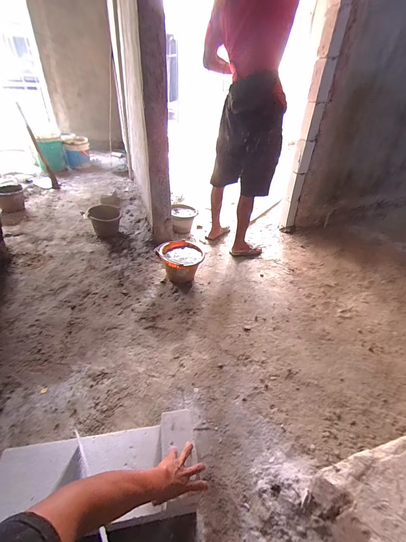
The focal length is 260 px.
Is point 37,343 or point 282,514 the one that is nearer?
point 282,514

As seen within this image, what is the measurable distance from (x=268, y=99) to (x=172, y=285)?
104.5 cm

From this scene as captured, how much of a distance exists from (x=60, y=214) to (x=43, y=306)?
1.24 meters

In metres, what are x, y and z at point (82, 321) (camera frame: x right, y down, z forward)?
(-0.541, 0.228, 1.150)

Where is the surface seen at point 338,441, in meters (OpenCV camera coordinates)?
(0.425, 0.536, 0.804)

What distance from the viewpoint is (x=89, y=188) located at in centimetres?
255.4

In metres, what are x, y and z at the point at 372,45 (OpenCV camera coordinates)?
(0.939, -1.245, 1.415)

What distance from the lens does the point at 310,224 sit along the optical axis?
2.03 meters

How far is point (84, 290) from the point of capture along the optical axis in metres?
1.31

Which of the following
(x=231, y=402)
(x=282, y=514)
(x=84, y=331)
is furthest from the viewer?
(x=84, y=331)

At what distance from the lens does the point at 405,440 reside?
658 millimetres

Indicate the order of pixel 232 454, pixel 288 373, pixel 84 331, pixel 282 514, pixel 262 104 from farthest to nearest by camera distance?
pixel 262 104, pixel 84 331, pixel 288 373, pixel 232 454, pixel 282 514

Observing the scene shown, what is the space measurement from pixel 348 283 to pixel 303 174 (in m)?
0.78

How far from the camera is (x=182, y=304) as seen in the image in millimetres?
1258

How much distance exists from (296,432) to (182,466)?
1.413ft

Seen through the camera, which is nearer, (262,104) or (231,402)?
(231,402)

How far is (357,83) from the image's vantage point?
4.918 ft

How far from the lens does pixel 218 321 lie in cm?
119.7

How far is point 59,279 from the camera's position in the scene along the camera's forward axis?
140.2cm

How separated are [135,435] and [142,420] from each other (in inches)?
4.82

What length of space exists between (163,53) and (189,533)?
6.031 ft

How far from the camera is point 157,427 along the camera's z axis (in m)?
0.76
